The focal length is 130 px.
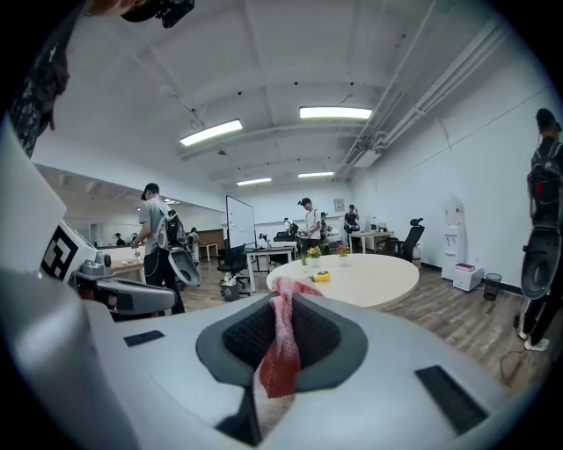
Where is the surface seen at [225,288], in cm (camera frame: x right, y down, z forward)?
(-98.9, 102.6, 201.8)

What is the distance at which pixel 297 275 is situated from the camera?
33.99 inches

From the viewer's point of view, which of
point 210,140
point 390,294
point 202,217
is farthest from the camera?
point 202,217

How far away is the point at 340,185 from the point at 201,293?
257.24 inches

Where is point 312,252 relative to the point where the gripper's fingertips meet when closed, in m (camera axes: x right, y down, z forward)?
(0.242, 0.155, 0.976)

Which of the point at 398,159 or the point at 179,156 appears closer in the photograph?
the point at 398,159

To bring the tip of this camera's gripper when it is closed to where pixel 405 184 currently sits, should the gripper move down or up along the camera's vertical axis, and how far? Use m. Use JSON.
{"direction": "up", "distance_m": 1.151}

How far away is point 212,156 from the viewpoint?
3711 millimetres

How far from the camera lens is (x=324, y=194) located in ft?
19.129

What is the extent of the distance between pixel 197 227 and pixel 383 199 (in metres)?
6.879

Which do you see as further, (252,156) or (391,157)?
(252,156)

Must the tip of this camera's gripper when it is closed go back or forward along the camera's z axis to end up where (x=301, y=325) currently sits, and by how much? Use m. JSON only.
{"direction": "back", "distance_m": 0.020}

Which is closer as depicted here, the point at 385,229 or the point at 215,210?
the point at 385,229

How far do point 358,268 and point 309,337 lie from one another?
91.2 cm

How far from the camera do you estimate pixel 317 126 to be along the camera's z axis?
2843 millimetres

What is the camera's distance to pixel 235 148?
11.673ft

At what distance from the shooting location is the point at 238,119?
185.8 cm

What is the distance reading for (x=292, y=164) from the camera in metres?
4.837

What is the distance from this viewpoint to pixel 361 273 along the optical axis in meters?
0.711

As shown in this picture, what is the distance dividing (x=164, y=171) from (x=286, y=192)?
460.3cm

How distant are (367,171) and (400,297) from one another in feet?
17.297

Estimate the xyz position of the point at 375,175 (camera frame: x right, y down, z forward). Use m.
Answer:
(3.085, -1.790, 3.845)

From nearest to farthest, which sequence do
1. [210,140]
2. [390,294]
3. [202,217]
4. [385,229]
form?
[390,294] → [210,140] → [385,229] → [202,217]

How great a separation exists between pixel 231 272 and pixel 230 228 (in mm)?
792

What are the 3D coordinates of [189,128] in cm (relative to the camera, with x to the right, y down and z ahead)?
(-233.1, -243.8, 240.0)

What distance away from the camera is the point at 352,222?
15.092ft

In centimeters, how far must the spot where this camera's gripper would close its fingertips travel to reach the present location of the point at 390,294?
57.4
